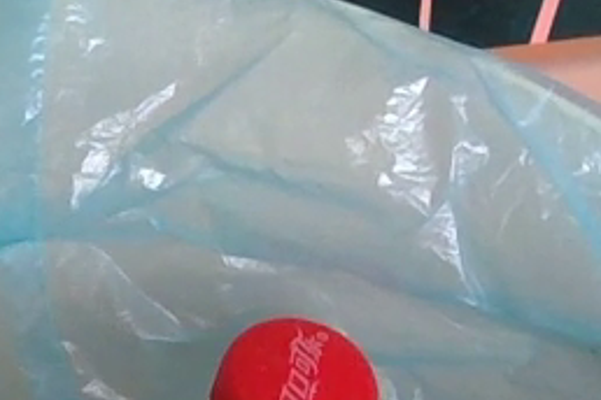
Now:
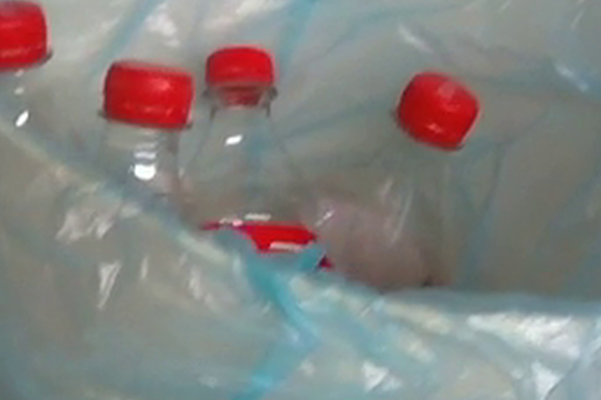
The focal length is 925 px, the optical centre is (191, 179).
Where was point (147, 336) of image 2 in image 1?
out of view
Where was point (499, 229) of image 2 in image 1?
out of view
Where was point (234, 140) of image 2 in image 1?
out of view
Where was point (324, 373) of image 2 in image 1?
out of view
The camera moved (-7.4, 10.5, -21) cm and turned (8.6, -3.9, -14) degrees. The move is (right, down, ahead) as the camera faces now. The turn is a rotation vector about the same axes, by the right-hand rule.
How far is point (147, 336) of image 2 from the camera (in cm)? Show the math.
In image 1: out of view, so can't triangulate
Estimated depth ~ 17.8 cm
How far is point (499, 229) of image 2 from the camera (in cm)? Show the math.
In image 1: out of view, so can't triangulate
Estimated depth ~ 34.9 cm
